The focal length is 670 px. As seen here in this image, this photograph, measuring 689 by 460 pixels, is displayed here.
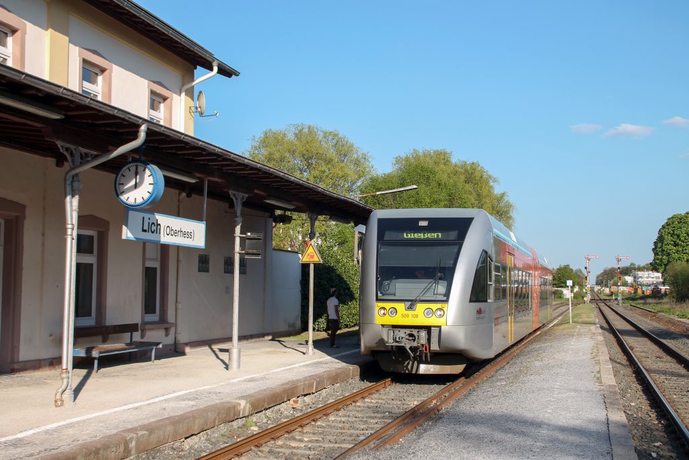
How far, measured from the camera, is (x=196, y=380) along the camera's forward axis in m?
10.2

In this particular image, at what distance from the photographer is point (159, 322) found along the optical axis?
13.6 metres

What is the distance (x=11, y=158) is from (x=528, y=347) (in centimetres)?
1349

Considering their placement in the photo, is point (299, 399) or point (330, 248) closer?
point (299, 399)

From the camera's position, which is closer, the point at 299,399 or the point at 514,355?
the point at 299,399

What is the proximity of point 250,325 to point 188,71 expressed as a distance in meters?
6.69

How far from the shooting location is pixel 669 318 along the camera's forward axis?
3716cm

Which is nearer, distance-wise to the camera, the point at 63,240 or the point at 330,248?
the point at 63,240

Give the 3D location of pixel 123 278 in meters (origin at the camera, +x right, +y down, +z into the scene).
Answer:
(-4.15, 0.91, 12.50)

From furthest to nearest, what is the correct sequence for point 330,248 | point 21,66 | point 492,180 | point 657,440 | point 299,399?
point 492,180 → point 330,248 → point 21,66 → point 299,399 → point 657,440

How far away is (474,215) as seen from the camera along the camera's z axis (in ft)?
37.7

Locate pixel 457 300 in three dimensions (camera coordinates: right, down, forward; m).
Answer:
(1.79, 1.10, 10.52)

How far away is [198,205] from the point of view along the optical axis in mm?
14992

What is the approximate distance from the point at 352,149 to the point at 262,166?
118 feet

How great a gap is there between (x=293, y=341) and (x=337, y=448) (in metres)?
10.7

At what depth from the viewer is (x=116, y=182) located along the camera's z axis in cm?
866

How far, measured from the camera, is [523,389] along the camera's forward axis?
1034 cm

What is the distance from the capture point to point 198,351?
569 inches

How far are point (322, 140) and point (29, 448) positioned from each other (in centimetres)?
4121

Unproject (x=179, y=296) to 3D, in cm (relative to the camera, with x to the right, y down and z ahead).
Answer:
(-351, 140, 1416)

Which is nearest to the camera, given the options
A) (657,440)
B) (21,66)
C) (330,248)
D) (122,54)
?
(657,440)

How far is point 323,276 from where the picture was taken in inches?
840

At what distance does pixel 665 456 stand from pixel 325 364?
22.1 ft
